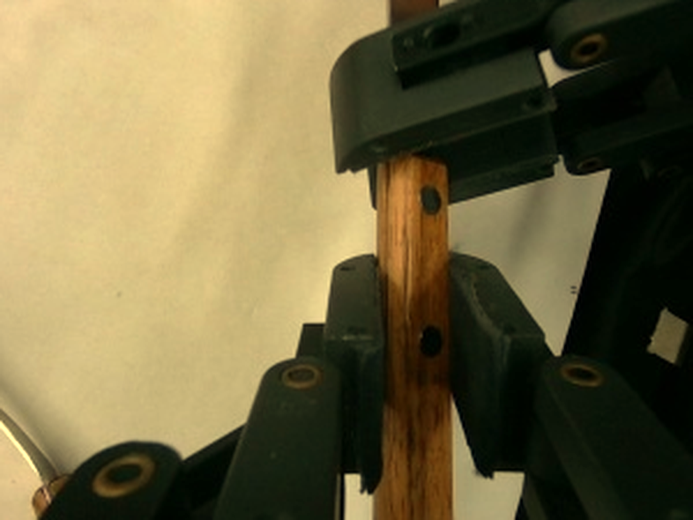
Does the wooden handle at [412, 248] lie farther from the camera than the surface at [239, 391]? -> No
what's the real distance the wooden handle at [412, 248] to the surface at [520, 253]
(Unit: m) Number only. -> 0.102
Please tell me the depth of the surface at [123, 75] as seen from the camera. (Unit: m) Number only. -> 0.169
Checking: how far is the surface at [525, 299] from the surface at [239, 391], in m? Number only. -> 0.099
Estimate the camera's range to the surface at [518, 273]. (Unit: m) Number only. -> 0.169
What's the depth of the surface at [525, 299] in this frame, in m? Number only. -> 0.168
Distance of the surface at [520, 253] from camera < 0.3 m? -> Yes
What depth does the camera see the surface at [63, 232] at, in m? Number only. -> 0.162
